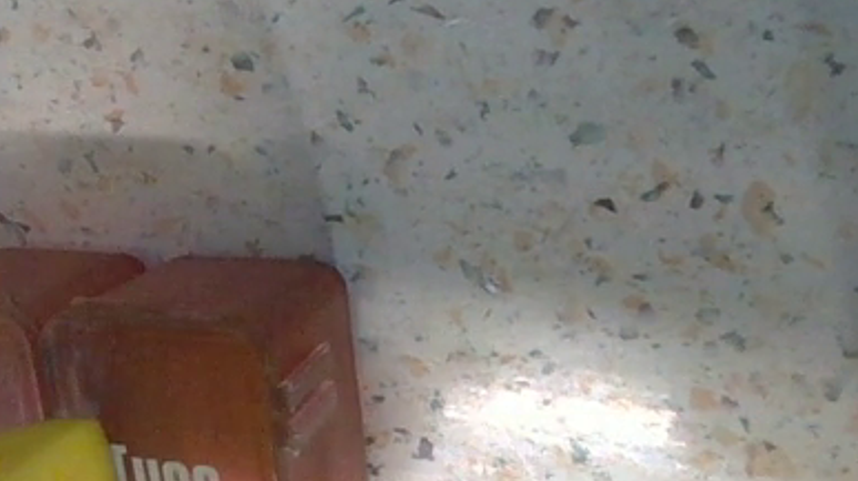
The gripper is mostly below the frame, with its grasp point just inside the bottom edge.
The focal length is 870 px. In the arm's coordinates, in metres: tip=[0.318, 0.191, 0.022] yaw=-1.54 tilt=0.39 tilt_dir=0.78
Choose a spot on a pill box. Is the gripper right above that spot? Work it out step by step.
Pill box: pixel (205, 453)
Where the gripper would land: (523, 410)
Error right in the picture ≈ -0.029 m
Error up in the picture ≈ 0.003 m
Picture right, in the arm's axes = (cos(yaw), sin(yaw)) = (cos(-1.54), sin(-1.54)) = (0.031, -1.000)
Picture up, in the arm's axes = (-sin(yaw), cos(yaw)) = (1.000, 0.031)
Move = error right * picture right + error up * picture up = -0.029 * (0.031, -1.000) + 0.003 * (1.000, 0.031) = (0.002, 0.029) m
Goal = tip + move = (0.318, 0.191) + (0.002, 0.029) = (0.320, 0.220) m
Distance to move = sqrt(0.002^2 + 0.029^2) = 0.029 m
Lined up (within 0.02 m)? 0.029 >= 0.02, so no
